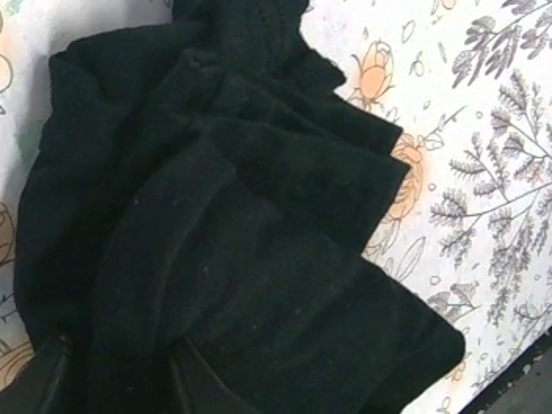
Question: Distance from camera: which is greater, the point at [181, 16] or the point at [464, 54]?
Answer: point at [464, 54]

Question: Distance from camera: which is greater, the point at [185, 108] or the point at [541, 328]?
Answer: point at [541, 328]

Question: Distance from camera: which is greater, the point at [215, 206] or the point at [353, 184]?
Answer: point at [353, 184]

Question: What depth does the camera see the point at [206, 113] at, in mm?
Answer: 145

